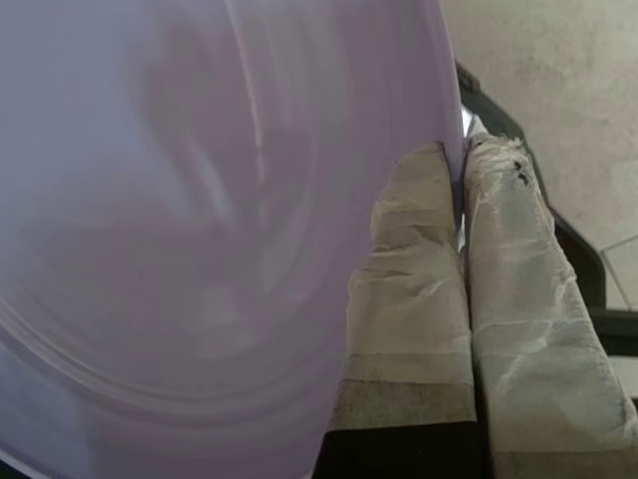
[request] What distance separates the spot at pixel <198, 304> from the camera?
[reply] 7.8 inches.
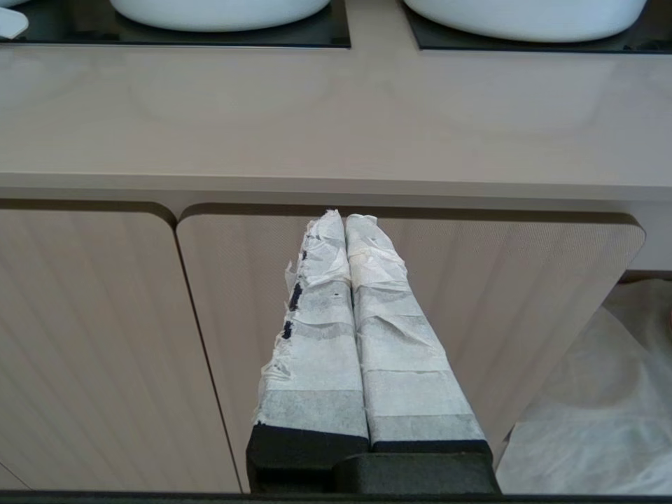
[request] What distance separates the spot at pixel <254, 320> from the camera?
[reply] 18.5 inches.
